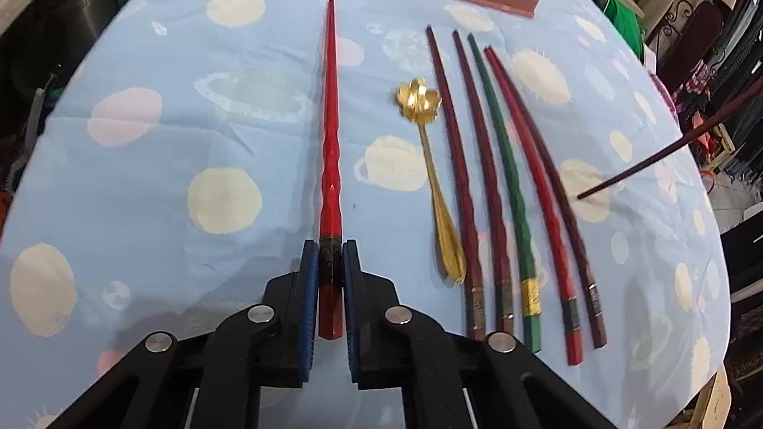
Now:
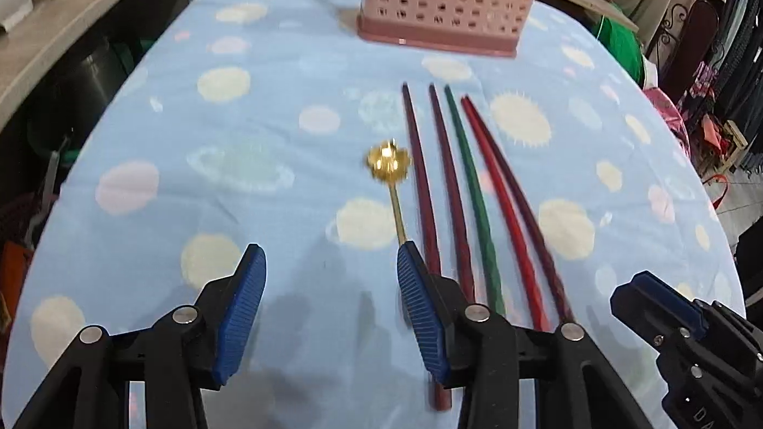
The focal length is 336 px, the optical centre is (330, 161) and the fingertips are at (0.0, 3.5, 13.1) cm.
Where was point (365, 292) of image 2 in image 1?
[397, 237]
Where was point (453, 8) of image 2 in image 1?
out of view
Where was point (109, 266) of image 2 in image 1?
[101, 206]
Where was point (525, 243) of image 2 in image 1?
[551, 200]
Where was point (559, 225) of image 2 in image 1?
[579, 187]
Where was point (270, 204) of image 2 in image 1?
[291, 136]
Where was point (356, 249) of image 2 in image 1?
[387, 190]
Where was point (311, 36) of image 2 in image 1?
out of view
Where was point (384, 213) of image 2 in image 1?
[414, 154]
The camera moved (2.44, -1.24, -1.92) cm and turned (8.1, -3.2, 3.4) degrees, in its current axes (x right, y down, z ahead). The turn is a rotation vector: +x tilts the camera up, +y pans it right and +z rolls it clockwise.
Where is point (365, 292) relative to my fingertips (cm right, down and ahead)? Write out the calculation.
Match in image 1: (397, 237)
Lens distortion: small
Without the rotation = (397, 237) rotated by (-8.1, 3.2, -3.4) degrees = (426, 285)
Shift in x = 426 - 365 = 61 px
Pixels from centre = 426 - 330 = 96 px
Depth = (focal length * move right - pixels from centre * move ahead) / shift = (336 * 2.44 - 96 * (-1.92)) / 61 = (819.84 - (-184.32)) / 61 = 1004.16 / 61 = 16.5 cm
Right of the camera ≈ 1.8 cm
Down from the camera ≈ 6.8 cm
Offset = (right, down, depth) - fingertips = (1.8, 6.8, 16.5) - (0.0, 3.5, 13.1) = (1.8, 3.3, 3.4) cm
Between the fingers? no
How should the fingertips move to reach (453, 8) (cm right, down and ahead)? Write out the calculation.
Match in image 1: out of view, so can't triangulate
Depth ≈ 28.6 cm
Right of the camera ≈ 12.0 cm
Down from the camera ≈ -14.9 cm
Offset = (right, down, depth) - fingertips = (12.0, -14.9, 28.6) - (0.0, 3.5, 13.1) = (12.0, -18.4, 15.5) cm
Between the fingers? no
